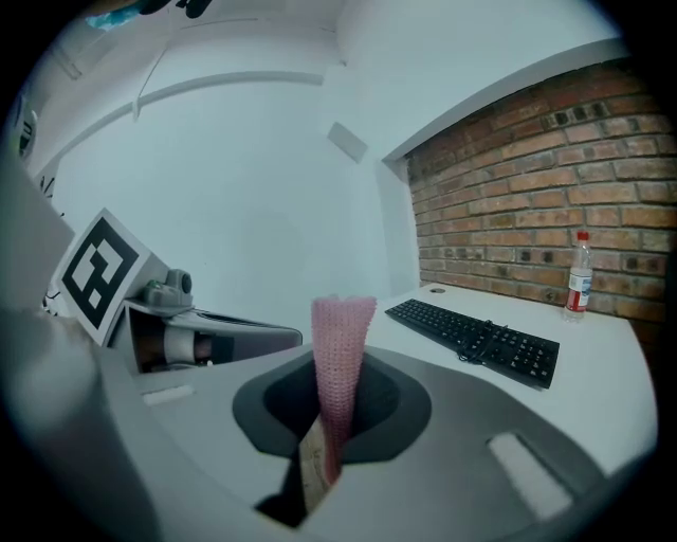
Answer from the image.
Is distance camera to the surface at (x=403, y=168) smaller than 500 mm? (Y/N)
N.
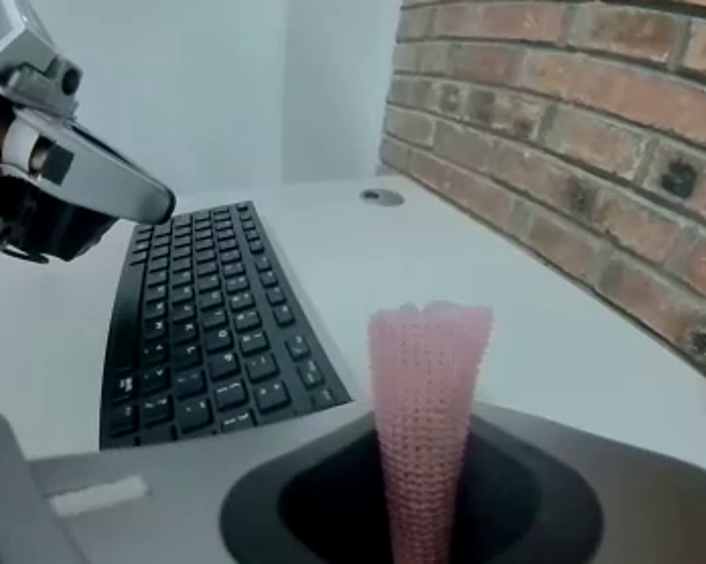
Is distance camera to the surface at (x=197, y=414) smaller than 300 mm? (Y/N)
Y.
